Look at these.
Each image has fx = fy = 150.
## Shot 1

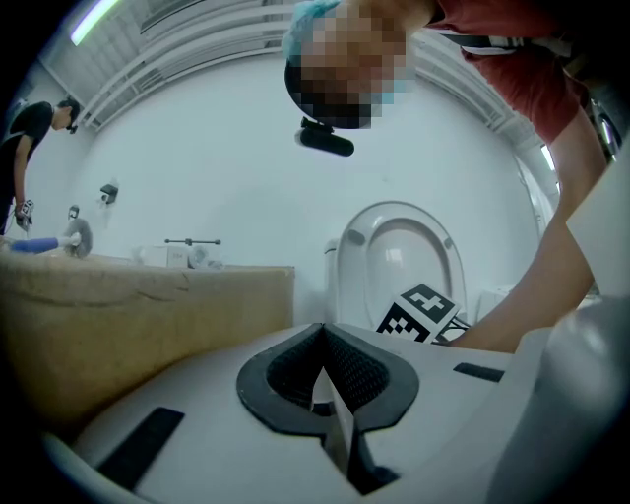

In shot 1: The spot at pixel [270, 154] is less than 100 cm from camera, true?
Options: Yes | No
Yes
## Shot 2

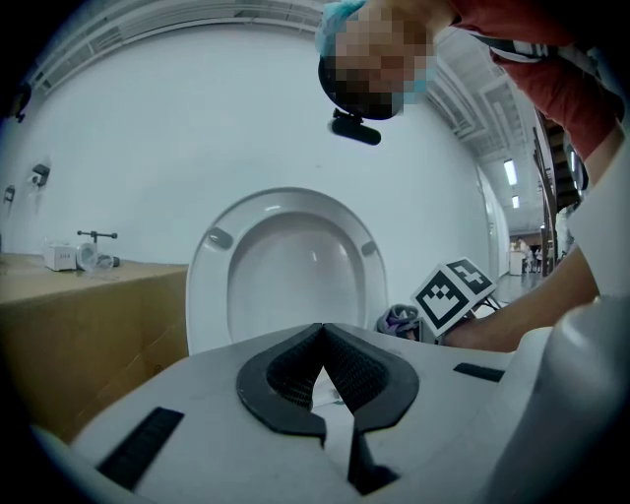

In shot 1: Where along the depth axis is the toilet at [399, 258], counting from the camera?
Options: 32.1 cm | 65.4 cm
32.1 cm
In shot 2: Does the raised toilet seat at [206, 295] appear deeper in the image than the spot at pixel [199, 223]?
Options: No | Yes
No
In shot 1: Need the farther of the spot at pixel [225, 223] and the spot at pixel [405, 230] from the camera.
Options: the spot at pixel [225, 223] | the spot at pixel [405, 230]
the spot at pixel [225, 223]
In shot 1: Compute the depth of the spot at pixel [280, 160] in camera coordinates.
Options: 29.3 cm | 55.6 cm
55.6 cm
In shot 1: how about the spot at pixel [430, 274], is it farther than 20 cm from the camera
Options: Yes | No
Yes
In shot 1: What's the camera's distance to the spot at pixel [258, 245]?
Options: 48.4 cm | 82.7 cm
48.4 cm
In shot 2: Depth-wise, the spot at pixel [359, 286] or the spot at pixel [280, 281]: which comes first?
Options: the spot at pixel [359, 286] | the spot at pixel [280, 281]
the spot at pixel [280, 281]
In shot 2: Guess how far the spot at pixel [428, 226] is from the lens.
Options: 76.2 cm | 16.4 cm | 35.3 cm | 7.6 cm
76.2 cm
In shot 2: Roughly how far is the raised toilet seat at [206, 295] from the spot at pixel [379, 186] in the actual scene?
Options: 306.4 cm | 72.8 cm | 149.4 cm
72.8 cm
